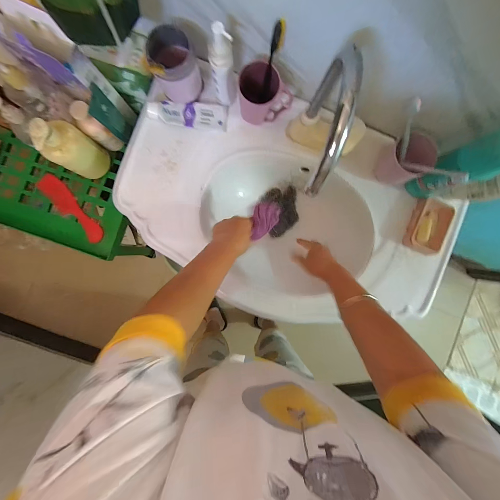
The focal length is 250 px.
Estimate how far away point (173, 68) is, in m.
0.43
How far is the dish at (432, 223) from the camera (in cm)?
55.8
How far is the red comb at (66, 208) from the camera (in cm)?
63.1
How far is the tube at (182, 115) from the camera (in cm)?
53.1
